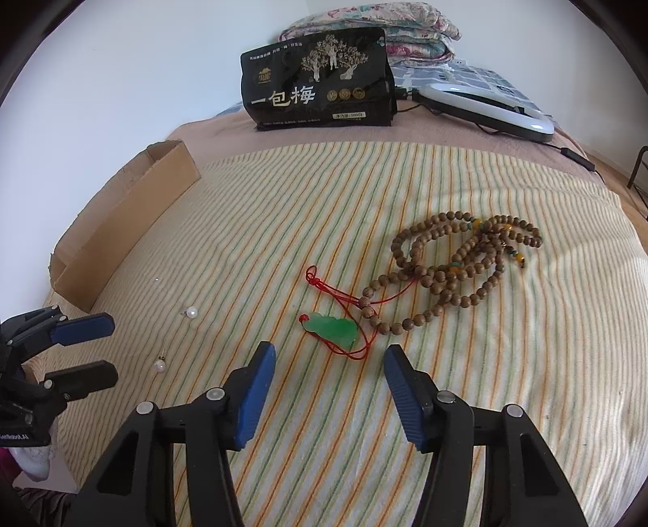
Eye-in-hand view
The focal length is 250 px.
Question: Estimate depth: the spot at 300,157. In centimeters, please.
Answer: The spot at 300,157 sits about 26.0 centimeters away.

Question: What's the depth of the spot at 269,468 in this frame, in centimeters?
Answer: About 10.0 centimeters from the camera.

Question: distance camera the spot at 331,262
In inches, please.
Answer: I'd say 6.5 inches.

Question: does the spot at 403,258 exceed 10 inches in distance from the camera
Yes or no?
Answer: No.

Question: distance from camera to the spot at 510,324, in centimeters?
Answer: Approximately 11.4 centimeters.

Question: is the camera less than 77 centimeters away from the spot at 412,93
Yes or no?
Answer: Yes.

